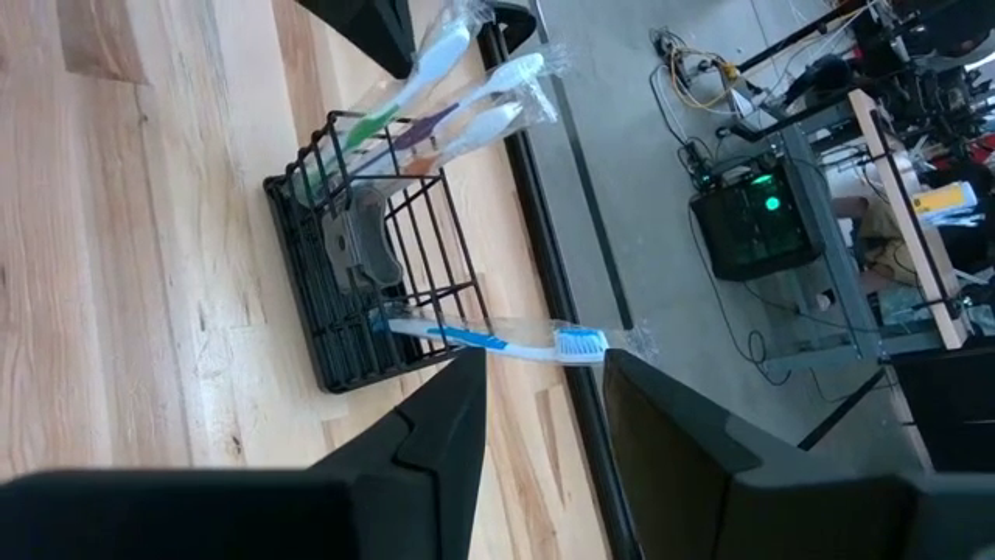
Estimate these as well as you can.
Sideways move to line up with the toothbrush @ <579, 349>, please. Answer: Right: 30 mm.
How much farther forward along the tool axis is the toothbrush @ <579, 349> than the fingertips? Answer: Approximately 131 mm.
